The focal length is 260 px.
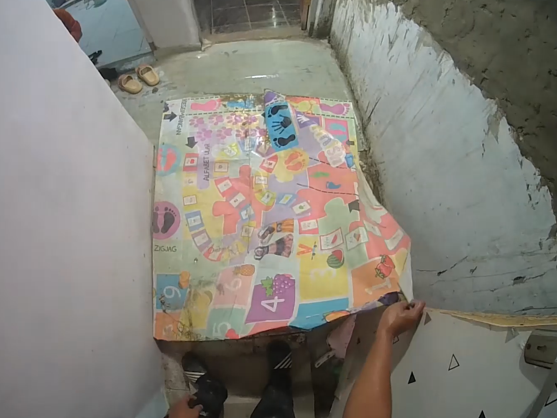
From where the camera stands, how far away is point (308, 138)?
4.488ft

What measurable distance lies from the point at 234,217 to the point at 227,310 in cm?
49.2

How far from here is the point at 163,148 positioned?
4.529ft

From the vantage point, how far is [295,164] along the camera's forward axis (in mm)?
1359

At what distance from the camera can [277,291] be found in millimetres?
926

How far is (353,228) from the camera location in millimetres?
933

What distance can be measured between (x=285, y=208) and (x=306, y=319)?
577mm

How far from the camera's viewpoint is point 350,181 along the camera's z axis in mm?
1122

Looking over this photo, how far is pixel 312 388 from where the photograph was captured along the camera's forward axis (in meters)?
1.090

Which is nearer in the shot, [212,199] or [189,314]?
[189,314]

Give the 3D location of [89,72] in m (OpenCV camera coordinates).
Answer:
(-0.685, -0.516, 0.670)

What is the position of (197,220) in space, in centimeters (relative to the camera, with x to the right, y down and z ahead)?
(-41.3, 5.8, 128.4)

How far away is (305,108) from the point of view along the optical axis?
150.4 cm

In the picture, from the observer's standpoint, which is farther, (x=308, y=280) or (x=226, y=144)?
(x=226, y=144)

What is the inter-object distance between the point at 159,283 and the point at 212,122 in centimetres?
96.8

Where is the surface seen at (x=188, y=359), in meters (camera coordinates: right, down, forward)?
(-0.399, 0.733, 1.038)

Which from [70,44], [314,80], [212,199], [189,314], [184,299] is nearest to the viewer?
[70,44]

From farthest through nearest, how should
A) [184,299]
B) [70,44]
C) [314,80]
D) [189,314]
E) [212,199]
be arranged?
[314,80]
[212,199]
[184,299]
[189,314]
[70,44]

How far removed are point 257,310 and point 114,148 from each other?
88.8cm

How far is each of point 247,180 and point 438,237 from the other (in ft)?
3.222

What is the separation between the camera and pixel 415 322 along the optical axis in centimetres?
53.4

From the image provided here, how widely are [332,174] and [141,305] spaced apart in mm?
1089

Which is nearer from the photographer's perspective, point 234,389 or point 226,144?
point 234,389
